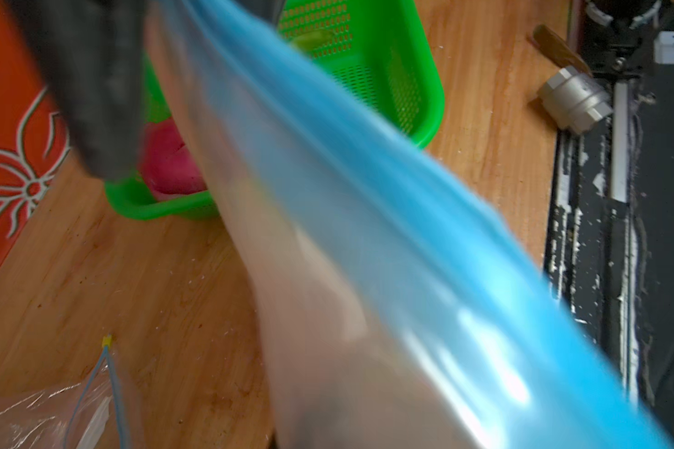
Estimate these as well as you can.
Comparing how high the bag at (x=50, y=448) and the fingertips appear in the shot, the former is lower.
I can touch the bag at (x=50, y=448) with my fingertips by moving 30.1 cm left, 29.0 cm down and 14.5 cm forward.
